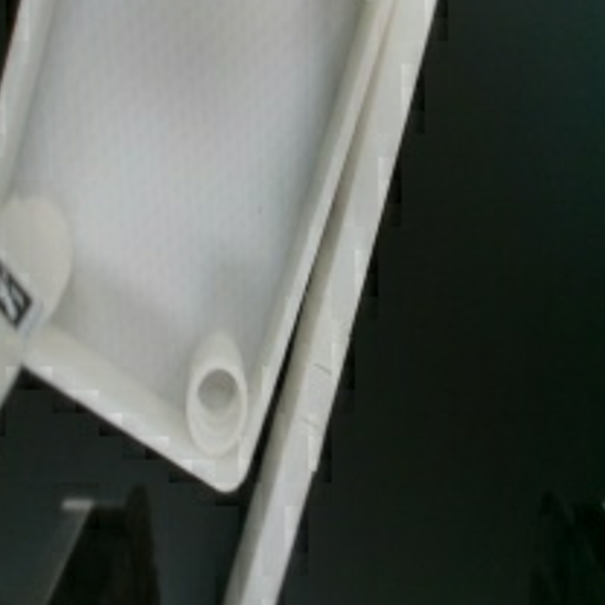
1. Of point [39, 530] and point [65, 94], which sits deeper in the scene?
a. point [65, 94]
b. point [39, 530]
b
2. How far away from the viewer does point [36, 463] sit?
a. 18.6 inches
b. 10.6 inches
b
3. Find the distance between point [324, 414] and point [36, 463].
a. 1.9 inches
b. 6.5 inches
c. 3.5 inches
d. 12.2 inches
b
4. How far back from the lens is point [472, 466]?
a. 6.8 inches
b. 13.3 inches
b
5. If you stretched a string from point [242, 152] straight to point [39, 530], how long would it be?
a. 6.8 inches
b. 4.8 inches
a
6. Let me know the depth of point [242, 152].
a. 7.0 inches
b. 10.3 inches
b
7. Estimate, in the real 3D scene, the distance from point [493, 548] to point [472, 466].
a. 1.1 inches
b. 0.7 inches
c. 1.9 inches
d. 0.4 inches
c
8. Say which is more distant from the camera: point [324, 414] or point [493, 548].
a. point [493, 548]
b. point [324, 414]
a
